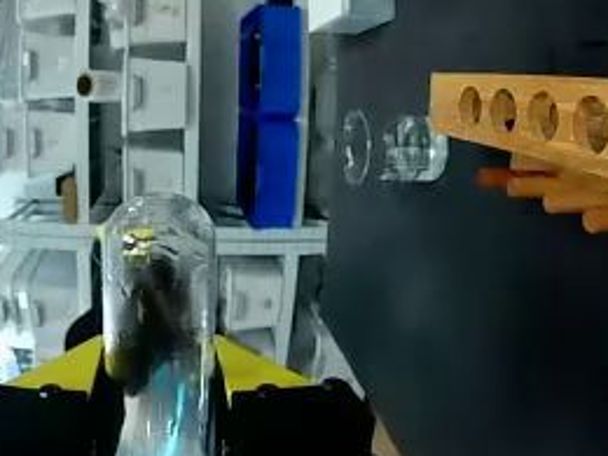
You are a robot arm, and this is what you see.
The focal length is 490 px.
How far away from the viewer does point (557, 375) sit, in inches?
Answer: 11 inches
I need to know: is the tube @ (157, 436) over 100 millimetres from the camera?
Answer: yes
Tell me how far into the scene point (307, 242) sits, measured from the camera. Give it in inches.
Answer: 79 inches
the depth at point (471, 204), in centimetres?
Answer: 40 centimetres
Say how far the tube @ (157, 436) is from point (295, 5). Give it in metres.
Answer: 1.85 metres
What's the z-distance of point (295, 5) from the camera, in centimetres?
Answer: 177 centimetres
